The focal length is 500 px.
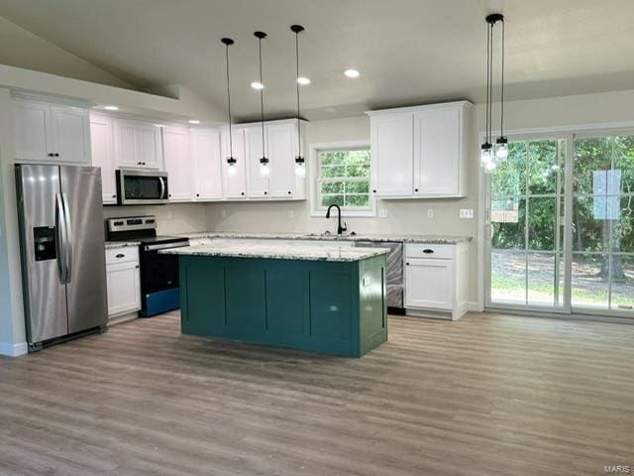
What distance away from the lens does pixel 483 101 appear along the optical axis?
5652 millimetres

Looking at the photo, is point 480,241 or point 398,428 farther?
point 480,241

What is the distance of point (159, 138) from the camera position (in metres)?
6.43

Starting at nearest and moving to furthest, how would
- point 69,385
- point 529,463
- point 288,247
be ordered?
point 529,463, point 69,385, point 288,247

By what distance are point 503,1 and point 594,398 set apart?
2896 mm

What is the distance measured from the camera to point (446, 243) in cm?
541

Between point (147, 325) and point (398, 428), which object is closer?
point (398, 428)

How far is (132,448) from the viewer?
9.09 feet

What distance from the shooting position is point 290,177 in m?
6.62

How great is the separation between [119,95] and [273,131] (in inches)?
80.5

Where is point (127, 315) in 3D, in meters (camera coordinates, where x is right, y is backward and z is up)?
(-2.18, -5.78, -0.89)

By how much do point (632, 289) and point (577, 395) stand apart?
97.3 inches

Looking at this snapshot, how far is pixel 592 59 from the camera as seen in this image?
4.56 metres

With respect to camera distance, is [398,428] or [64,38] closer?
[398,428]

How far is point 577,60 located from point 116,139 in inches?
193

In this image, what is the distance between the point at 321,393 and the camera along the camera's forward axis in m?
3.51

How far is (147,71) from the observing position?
582 centimetres

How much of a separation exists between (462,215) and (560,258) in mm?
1147

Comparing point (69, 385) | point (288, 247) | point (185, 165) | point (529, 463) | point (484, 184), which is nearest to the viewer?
point (529, 463)

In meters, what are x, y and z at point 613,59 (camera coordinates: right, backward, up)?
(2.67, -4.52, 1.60)

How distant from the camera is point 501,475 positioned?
242cm

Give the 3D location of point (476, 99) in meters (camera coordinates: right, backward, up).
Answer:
(1.80, -5.64, 1.55)

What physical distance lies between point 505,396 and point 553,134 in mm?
3280
